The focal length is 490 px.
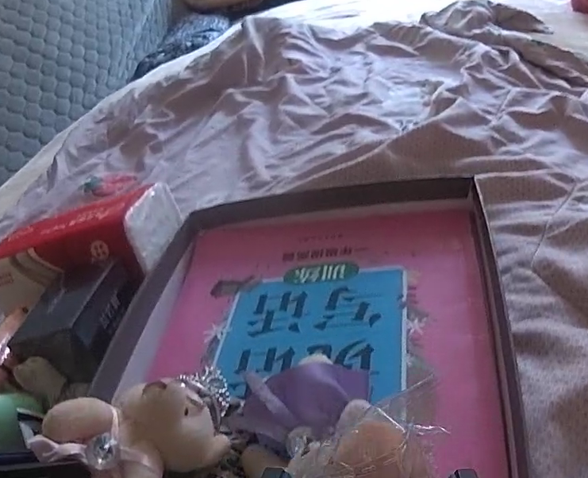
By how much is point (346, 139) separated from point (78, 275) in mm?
305

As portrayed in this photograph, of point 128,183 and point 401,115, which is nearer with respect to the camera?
point 401,115

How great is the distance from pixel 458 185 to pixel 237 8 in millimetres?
1798

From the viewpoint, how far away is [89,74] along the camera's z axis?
126.3 centimetres

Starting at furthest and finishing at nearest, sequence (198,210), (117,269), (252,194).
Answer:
(252,194) → (198,210) → (117,269)

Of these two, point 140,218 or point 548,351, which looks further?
point 140,218

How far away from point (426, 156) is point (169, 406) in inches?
12.62

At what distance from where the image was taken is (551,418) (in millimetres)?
187

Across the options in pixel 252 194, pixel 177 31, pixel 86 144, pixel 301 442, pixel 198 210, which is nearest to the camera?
pixel 301 442

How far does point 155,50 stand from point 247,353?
1546 millimetres

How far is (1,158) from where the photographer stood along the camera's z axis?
0.94m

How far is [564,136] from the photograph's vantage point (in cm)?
43.3

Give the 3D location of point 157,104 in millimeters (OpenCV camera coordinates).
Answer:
(-232, -234, 790)

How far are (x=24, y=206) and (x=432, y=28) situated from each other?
72.1 centimetres

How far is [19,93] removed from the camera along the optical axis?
1.02 metres

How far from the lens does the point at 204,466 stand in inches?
7.62

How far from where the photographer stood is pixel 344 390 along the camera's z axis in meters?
0.21

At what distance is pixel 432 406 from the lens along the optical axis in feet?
0.73

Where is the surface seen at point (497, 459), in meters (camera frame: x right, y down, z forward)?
(0.090, 0.096, 0.189)

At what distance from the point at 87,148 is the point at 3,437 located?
606 mm

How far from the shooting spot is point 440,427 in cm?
21.1

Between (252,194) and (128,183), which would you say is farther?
(128,183)

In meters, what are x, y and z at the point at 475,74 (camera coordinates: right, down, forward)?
(0.218, -0.220, 0.572)
